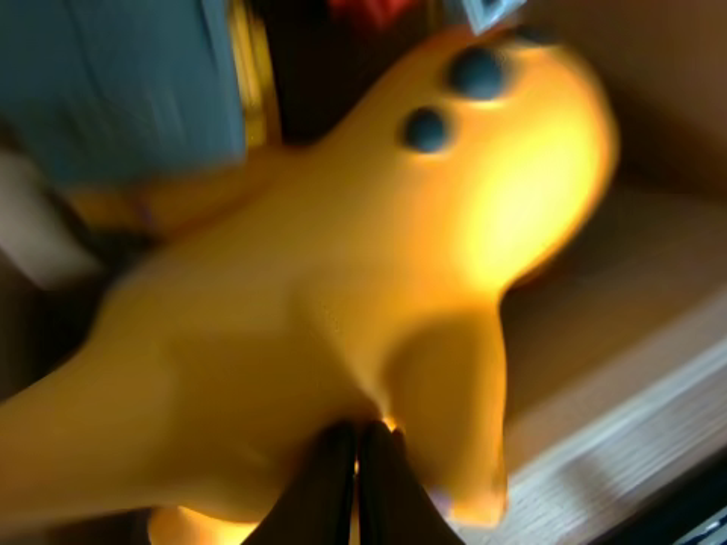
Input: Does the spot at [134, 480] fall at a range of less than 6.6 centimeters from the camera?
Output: No.
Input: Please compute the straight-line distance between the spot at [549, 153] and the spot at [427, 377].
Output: That's roughly 4.7 centimeters.
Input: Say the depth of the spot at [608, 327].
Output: I'd say 10.7 centimeters.
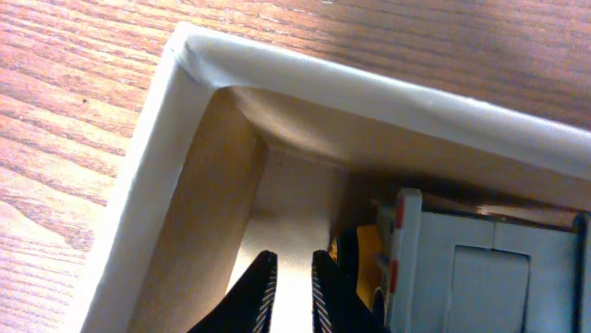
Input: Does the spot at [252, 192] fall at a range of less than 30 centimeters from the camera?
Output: Yes.
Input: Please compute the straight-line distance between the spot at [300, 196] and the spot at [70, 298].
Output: That's roughly 11.6 centimeters.
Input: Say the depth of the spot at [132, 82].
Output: I'd say 14.4 centimeters.
